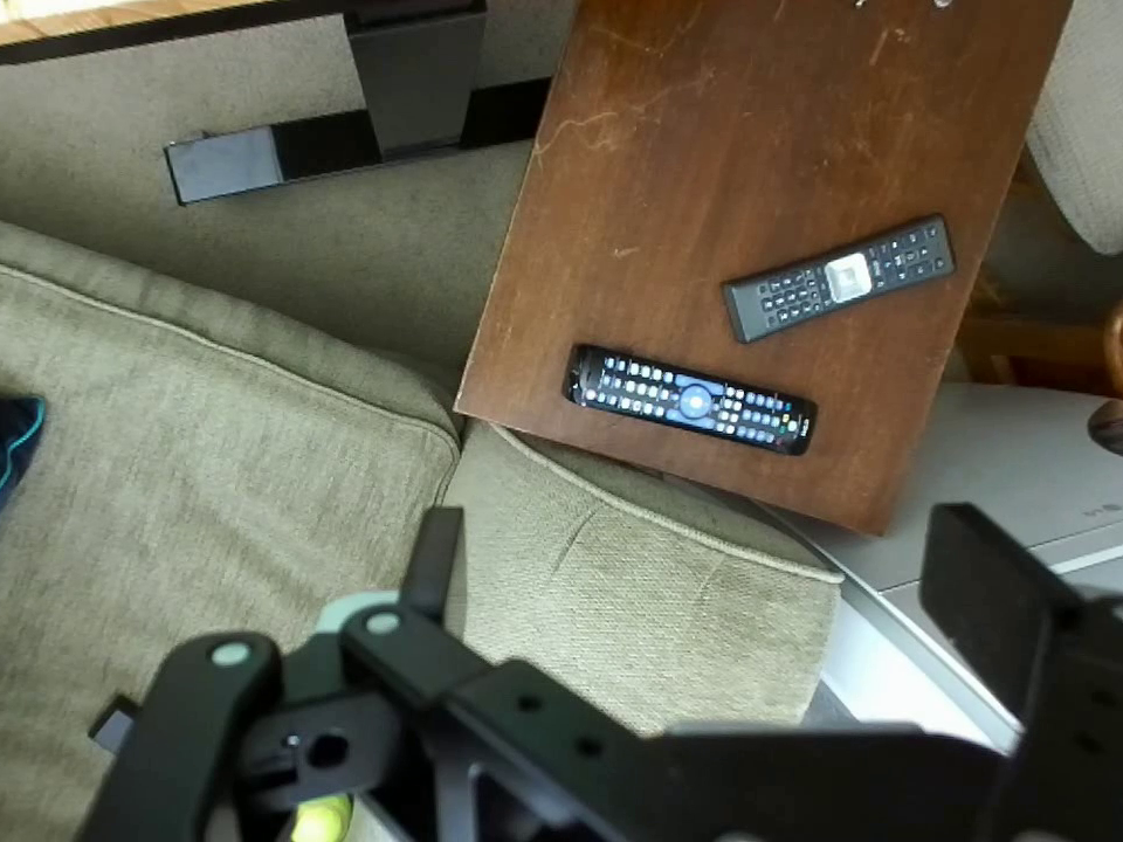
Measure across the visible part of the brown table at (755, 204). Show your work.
Actual size ≈ 39.6 cm
Endpoints: (535, 137), (977, 272)
Apparent size = √((977 − 535)² + (272 − 137)²) = 462 px
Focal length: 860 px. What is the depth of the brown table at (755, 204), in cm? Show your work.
Depth = focal length × actual size ÷ apparent size = 860 × 39.6 ÷ 462 = 73.7 cm
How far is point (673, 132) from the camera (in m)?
0.681
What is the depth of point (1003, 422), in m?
1.042
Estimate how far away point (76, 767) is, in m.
0.842
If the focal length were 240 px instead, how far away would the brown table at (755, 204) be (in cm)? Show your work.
Depth = focal length × actual size ÷ apparent size = 240 × 39.6 ÷ 462 = 20.6 cm
